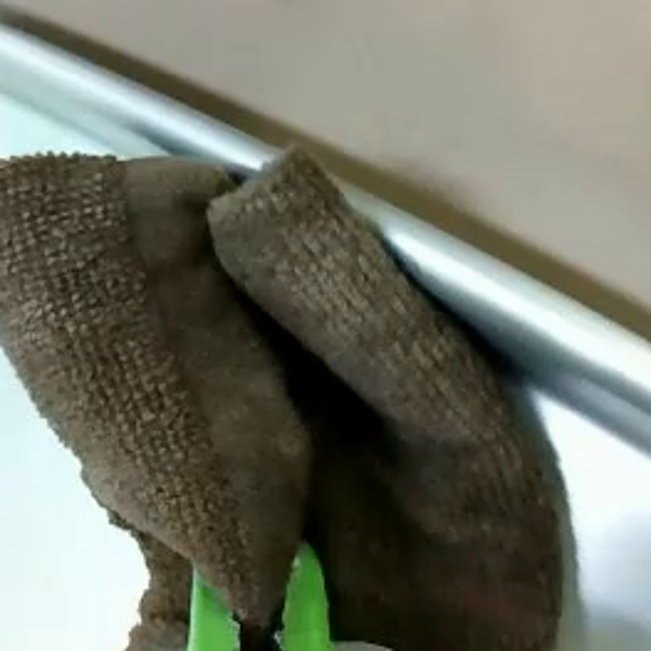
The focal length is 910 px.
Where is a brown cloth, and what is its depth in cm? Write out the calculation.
Position in the image: (256, 387)
Edges: (100, 499), (469, 341)
Size in the image = sqrt((469 - 100)^2 + (499 - 341)^2) = 401 px
Physical size ≈ 5.7 cm
Depth = focal length * physical size / size in the image = 910 * 5.7 / 401 = 12.9 cm
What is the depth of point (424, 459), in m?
0.13
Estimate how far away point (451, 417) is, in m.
0.13
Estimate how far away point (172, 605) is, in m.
0.14
